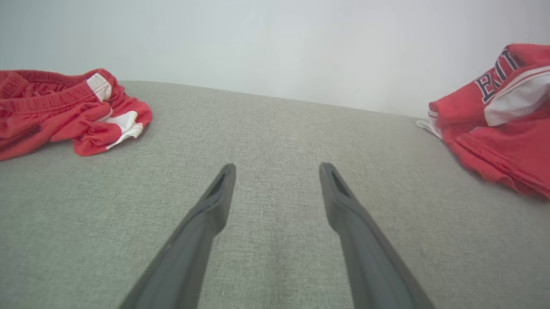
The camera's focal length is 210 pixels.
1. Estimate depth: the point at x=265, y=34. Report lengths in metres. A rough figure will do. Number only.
0.52
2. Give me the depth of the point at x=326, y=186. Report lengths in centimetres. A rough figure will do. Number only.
9
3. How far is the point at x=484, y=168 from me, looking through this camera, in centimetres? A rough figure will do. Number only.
28
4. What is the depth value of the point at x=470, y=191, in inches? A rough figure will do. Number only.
10
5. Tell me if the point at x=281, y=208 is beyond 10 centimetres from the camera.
Yes
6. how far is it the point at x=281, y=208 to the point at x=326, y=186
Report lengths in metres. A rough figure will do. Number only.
0.11
